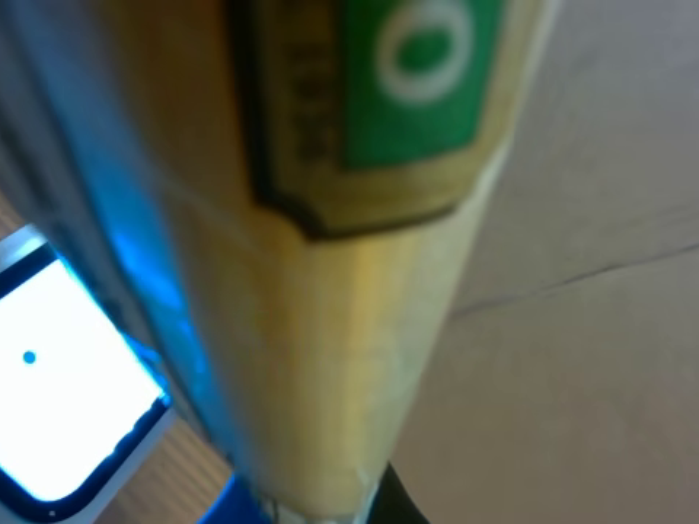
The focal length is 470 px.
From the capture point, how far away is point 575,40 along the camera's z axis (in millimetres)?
194

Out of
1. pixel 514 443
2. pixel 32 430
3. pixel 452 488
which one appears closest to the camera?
pixel 32 430

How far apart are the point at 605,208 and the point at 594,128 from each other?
3.8 cm

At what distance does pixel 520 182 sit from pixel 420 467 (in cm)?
20.0

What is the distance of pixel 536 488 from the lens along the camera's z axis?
0.308 meters

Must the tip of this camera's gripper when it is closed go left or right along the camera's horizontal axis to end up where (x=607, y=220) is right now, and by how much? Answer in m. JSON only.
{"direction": "right", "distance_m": 0.125}

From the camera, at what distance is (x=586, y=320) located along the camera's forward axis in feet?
0.819

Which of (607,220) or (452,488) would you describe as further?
(452,488)

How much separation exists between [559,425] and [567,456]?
0.084 feet

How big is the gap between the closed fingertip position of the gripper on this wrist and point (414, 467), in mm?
250

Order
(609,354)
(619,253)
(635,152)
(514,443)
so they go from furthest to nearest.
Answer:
1. (514,443)
2. (609,354)
3. (619,253)
4. (635,152)

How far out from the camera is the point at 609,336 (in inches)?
9.90

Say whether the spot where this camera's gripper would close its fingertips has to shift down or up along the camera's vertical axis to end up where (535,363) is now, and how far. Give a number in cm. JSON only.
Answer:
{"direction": "down", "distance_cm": 2.1}

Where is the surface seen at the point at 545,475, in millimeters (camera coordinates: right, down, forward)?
(122, 134, 302)

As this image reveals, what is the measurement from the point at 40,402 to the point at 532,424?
25.5cm

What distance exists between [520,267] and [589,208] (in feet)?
0.135

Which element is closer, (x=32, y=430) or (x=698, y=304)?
(x=32, y=430)

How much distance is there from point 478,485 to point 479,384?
0.085 meters

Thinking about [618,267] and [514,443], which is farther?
[514,443]

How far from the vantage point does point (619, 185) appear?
0.217 meters

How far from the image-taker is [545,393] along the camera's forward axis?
0.898 feet

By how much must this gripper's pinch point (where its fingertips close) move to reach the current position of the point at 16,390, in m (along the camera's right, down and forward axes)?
(-0.094, 0.004, 0.041)

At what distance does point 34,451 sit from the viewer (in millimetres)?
137

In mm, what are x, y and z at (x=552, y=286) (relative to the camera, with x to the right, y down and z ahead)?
(102, 12, 244)

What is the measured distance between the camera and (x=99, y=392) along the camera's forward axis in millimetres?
155

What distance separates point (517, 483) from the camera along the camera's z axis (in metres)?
0.309

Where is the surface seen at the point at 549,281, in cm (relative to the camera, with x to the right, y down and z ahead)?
(10.0, 1.0, 24.3)
